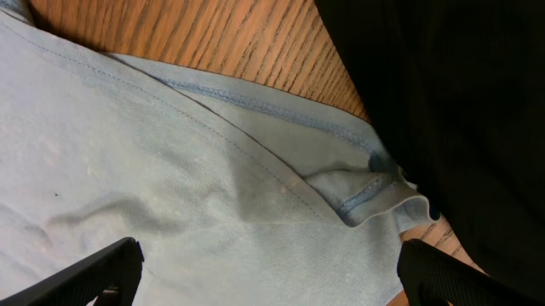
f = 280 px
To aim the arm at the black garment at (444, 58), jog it 7.8 centimeters to the right and 5.8 centimeters up.
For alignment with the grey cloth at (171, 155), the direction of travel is left.
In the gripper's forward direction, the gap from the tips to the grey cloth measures 8.2 centimeters.
